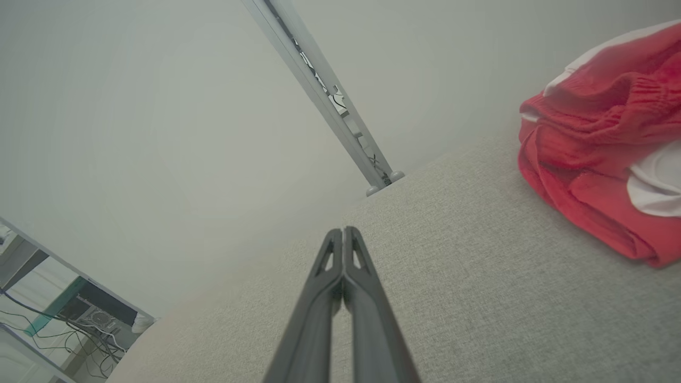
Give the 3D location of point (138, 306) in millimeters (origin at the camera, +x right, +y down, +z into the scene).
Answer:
(-745, 345, 951)

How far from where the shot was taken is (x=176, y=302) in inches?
36.69

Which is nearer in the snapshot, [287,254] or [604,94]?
[604,94]

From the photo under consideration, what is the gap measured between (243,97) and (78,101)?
0.389 m

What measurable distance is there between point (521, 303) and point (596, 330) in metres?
0.037

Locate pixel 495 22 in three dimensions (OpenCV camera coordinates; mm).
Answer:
(306, -379, 510)

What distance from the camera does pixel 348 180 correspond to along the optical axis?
27.57 inches

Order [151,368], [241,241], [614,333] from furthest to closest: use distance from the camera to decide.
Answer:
[241,241] → [151,368] → [614,333]

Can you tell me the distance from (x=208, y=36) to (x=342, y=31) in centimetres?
27.8

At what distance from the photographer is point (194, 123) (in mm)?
625

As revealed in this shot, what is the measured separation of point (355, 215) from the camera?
391 millimetres

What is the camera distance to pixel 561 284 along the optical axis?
0.157m

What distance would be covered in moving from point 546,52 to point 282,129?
0.592 m

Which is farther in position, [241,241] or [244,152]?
[241,241]

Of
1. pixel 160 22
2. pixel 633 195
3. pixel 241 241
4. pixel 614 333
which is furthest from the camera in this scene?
pixel 241 241

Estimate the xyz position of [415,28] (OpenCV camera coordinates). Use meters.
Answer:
(0.150, -0.372, 0.526)

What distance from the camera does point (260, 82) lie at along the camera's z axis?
584mm

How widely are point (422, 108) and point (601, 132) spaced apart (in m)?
0.492

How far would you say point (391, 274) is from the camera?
0.245 metres

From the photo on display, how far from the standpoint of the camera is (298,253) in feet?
1.319

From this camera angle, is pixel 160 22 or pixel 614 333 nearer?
pixel 614 333

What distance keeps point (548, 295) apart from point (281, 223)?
67.7cm

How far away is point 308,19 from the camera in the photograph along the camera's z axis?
1.734ft
